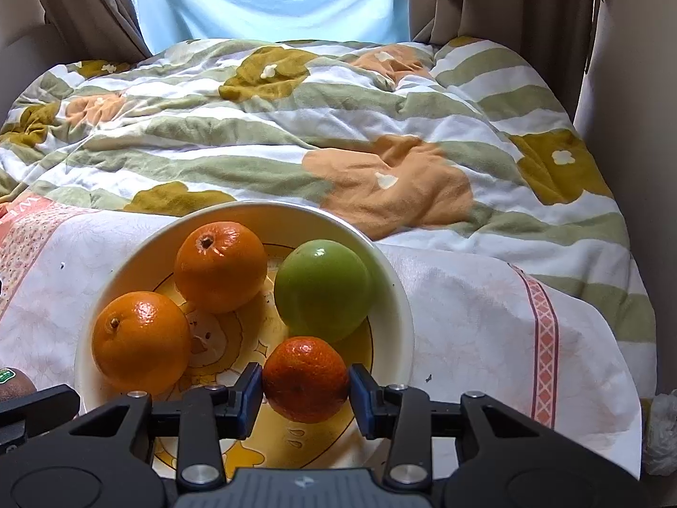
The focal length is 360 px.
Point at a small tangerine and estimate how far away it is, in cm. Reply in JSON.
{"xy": [305, 378], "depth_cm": 13.0}
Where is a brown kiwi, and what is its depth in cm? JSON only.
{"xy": [8, 384], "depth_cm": 17.8}
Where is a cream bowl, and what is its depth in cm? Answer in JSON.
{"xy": [395, 300], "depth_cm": 18.4}
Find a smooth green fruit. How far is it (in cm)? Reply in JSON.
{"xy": [322, 289], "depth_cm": 17.6}
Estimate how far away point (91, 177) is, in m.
0.73
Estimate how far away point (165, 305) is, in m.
0.19
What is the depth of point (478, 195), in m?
0.50
